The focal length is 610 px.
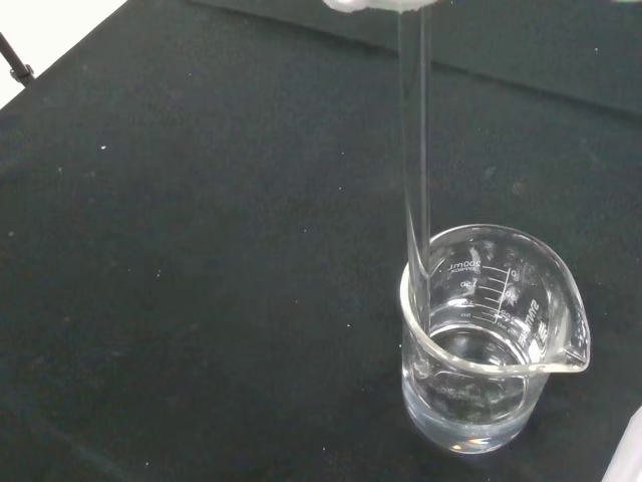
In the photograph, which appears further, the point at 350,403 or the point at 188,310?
the point at 188,310

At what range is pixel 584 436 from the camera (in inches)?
12.03

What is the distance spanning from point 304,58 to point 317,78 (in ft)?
0.090

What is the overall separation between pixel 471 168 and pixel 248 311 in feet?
0.586

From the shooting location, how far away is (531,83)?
0.457 m

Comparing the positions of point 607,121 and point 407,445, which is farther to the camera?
point 607,121

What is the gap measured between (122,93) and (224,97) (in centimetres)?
8.2

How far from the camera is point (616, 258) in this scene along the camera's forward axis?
364 millimetres

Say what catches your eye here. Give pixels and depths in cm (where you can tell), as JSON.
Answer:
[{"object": "clear glass beaker", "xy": [494, 342]}, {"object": "glass rod", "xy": [418, 151]}, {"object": "black cloth", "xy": [202, 252], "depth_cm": 38.9}]

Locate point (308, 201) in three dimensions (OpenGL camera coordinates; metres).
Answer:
(-0.010, 0.027, -0.407)

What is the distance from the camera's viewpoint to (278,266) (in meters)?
0.378

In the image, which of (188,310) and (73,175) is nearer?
(188,310)

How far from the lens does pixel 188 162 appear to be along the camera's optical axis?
43.7cm

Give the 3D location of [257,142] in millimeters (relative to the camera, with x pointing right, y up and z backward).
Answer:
(-48, 72, -444)

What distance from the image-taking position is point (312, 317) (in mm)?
355

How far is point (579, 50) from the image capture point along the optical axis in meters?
0.474

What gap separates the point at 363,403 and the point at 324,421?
0.023m

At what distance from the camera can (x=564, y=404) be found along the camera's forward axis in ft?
1.035
